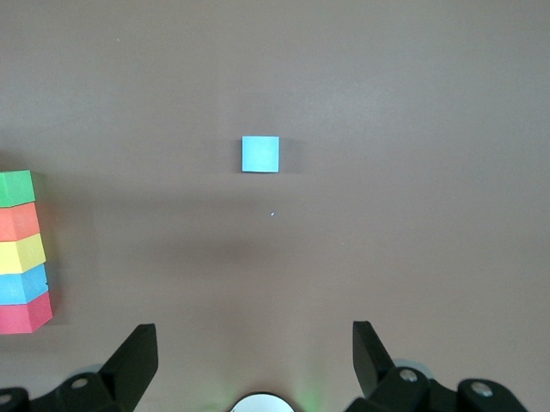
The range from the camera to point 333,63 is 579 mm.
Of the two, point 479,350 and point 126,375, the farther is point 479,350.
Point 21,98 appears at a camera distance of 601 mm.
